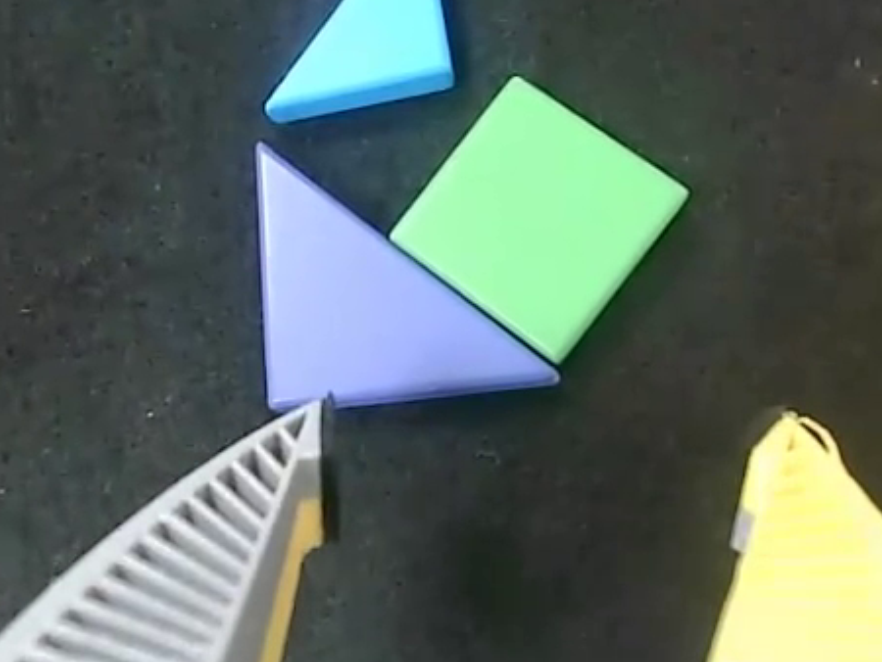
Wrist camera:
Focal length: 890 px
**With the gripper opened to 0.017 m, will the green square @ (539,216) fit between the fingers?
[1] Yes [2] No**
[2]

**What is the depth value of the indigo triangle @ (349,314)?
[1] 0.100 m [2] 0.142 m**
[2]

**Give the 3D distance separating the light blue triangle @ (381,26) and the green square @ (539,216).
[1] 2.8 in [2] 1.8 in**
[2]

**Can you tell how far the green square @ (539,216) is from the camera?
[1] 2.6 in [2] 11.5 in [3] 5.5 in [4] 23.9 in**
[3]

